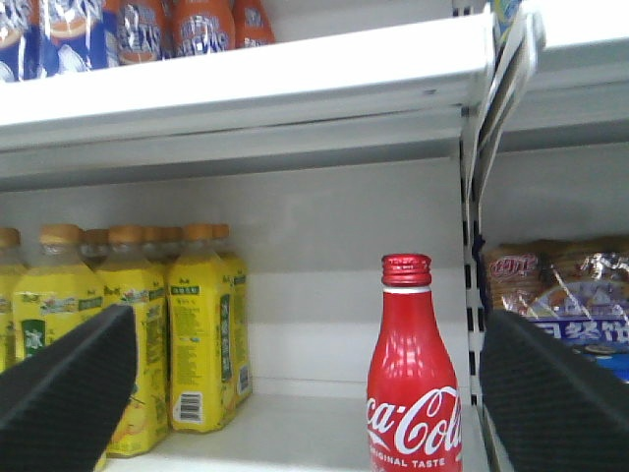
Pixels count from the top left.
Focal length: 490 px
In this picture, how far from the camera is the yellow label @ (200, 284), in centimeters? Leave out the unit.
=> 52.3
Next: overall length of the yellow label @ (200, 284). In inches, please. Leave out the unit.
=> 6.9
